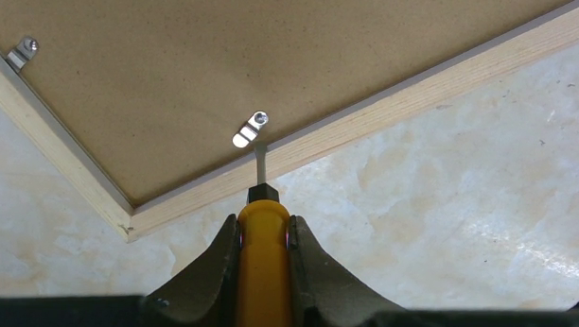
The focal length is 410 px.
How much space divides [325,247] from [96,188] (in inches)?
5.40

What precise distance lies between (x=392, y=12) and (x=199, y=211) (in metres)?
0.15

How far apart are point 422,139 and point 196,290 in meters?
0.17

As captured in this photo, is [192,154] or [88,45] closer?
[88,45]

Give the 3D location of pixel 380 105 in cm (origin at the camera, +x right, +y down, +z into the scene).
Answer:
(4.1, -2.6, 18.6)

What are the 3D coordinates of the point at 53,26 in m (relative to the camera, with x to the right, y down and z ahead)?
(-0.105, -0.061, 0.177)

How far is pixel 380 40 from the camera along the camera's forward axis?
182mm

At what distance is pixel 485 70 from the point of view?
0.586 feet

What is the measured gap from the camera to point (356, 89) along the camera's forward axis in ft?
0.63

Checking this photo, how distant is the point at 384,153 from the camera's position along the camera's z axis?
221 millimetres

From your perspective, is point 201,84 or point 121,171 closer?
point 201,84

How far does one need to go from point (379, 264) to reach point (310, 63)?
0.459 ft

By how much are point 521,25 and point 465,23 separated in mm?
22

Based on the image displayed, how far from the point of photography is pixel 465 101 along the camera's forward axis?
20.6 cm

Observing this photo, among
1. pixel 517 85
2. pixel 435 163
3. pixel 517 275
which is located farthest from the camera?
pixel 517 275

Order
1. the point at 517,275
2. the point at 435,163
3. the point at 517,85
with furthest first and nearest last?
the point at 517,275, the point at 435,163, the point at 517,85

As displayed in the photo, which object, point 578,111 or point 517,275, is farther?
point 517,275

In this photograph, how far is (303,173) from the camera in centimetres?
22.7

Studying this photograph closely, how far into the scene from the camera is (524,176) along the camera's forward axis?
0.23 metres

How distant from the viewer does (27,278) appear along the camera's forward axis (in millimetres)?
268

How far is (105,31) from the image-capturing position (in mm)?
178

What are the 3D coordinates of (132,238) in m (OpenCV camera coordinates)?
(-0.089, 0.042, 0.225)

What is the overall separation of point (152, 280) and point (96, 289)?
0.04 m
